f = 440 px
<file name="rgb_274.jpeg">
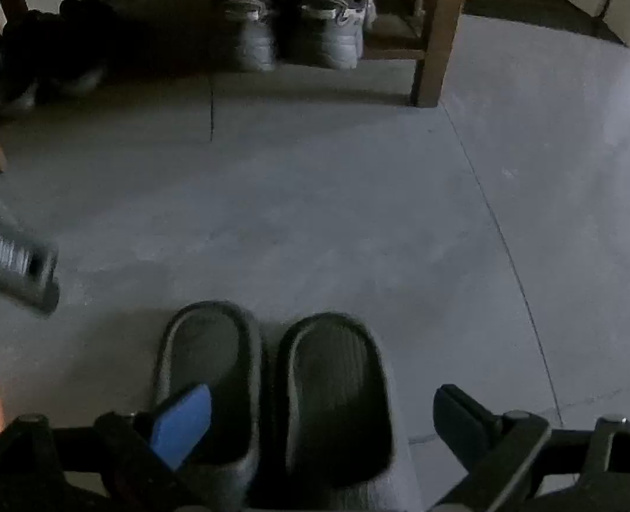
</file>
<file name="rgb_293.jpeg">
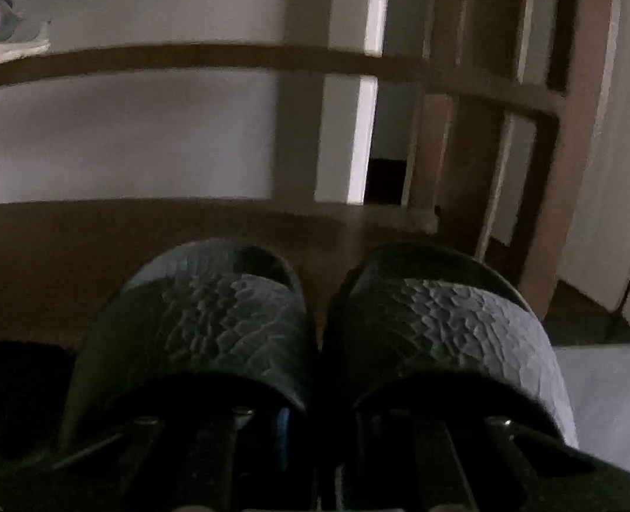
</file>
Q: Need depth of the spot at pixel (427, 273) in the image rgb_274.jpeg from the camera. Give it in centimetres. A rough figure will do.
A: about 49 cm
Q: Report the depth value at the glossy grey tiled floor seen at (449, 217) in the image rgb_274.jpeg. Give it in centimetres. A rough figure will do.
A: about 53 cm
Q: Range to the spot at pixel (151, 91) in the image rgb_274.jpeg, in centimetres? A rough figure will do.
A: about 68 cm
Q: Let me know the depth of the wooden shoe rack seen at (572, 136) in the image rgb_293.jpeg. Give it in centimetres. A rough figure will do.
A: about 25 cm
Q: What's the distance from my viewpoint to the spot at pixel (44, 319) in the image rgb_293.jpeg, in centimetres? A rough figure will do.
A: about 32 cm
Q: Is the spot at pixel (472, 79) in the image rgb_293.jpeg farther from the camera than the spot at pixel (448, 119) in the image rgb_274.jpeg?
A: no
